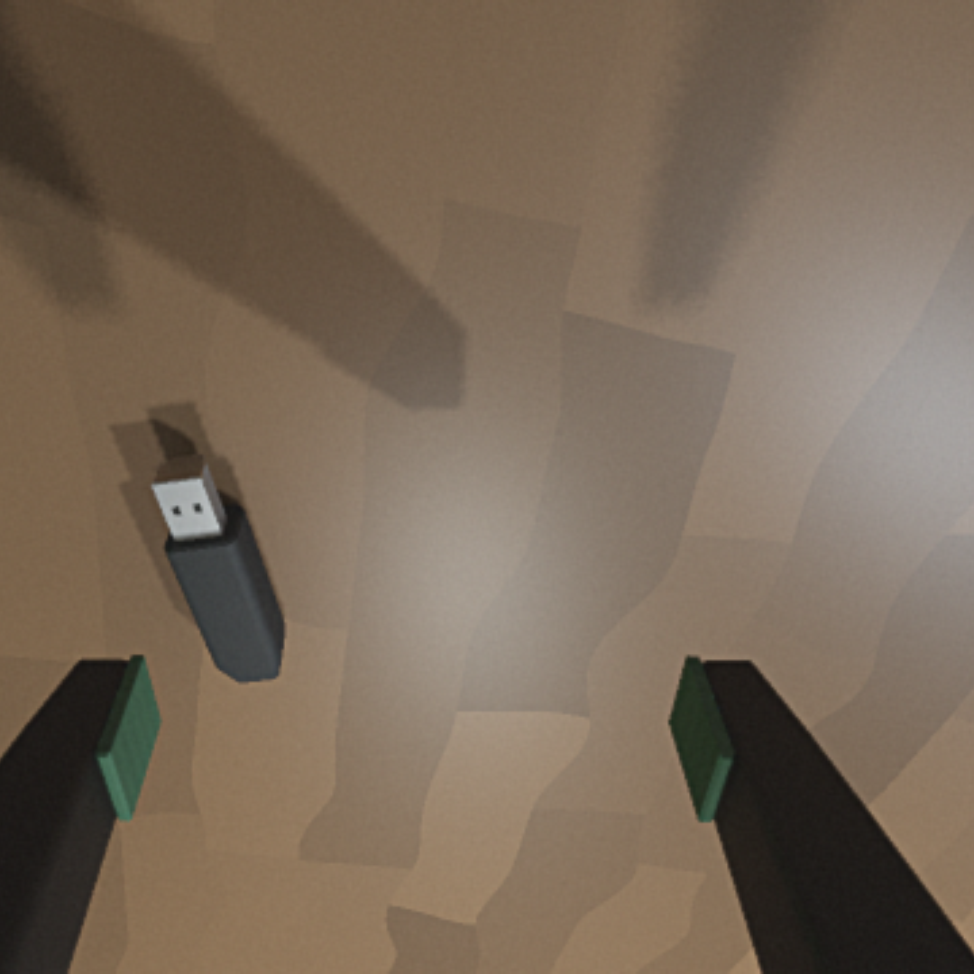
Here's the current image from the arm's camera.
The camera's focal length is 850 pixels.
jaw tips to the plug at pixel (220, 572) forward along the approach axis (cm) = 3.0
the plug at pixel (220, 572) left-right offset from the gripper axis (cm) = left 3.2
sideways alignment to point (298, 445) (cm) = left 1.9
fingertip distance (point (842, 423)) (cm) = 8.2
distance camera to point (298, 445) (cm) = 14.0
